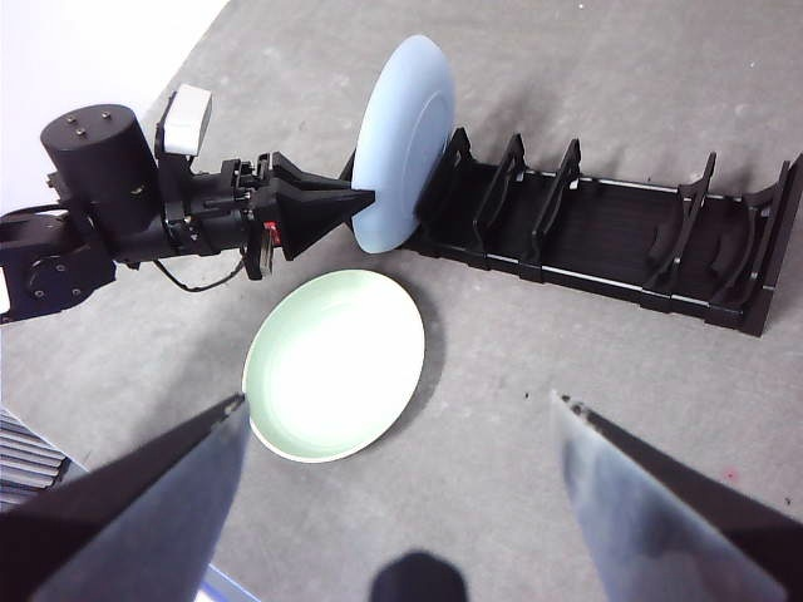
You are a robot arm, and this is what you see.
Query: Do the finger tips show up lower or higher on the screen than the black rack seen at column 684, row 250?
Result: lower
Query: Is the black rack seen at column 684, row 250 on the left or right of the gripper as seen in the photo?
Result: right
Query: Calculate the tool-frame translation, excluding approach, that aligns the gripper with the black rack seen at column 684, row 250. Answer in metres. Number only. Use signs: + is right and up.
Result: (0.214, -0.052)
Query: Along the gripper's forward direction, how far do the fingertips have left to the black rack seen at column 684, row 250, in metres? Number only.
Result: 0.311
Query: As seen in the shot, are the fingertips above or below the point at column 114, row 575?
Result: above
